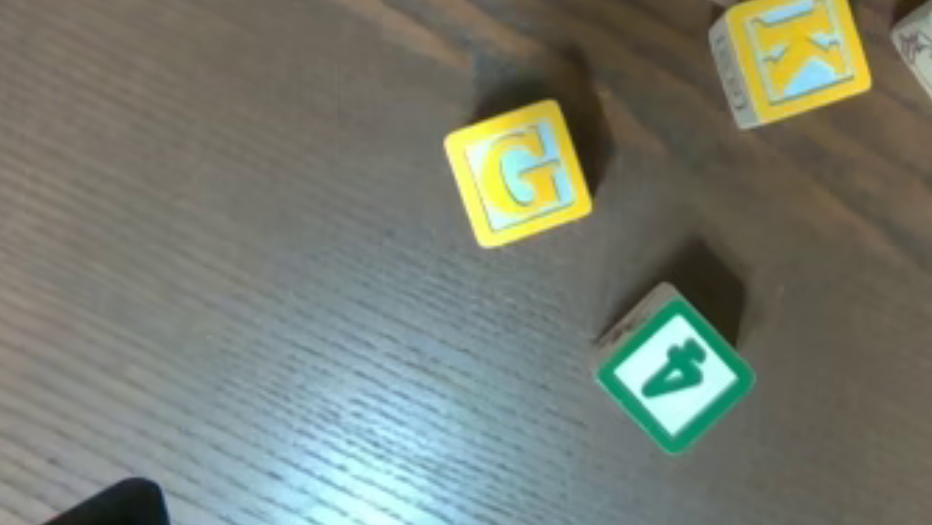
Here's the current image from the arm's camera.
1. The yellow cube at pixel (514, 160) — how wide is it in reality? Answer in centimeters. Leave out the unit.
3.0
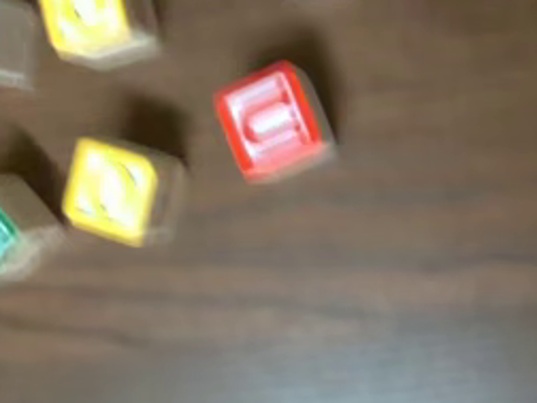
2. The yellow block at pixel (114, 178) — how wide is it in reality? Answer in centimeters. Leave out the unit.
3.3
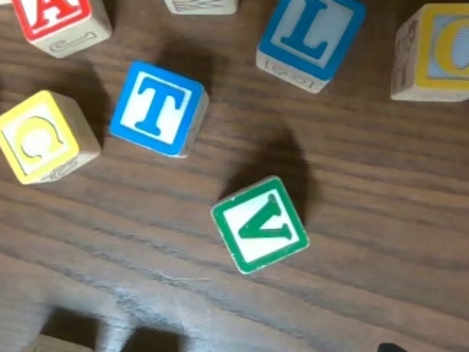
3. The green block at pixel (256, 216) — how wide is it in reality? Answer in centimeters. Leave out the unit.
2.9
